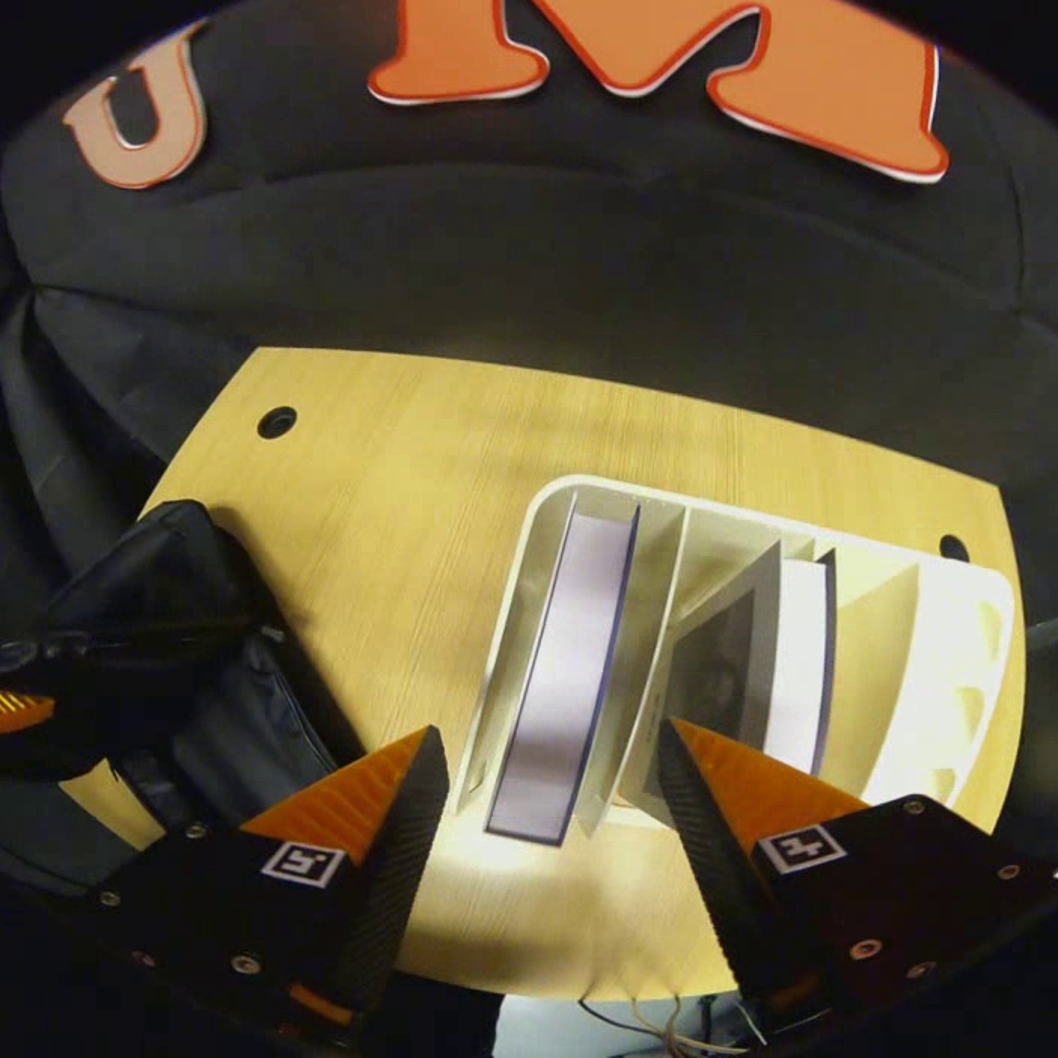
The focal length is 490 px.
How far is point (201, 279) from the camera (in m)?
0.426
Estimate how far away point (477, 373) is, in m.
0.561
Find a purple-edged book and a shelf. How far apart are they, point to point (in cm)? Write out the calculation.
Purple-edged book: at (568, 674), depth ≈ 19.6 cm
Shelf: at (923, 697), depth ≈ 21.8 cm
Offset across the image ≈ 23.8 cm
Depth offset = 21.8 − 19.6 = 2.2 cm
Total distance = √(offset across the image² + depth offset²) = √(23.8² + 2.2²) = 23.9 cm
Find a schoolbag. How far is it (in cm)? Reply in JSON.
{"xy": [169, 636], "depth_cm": 34.0}
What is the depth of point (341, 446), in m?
0.521
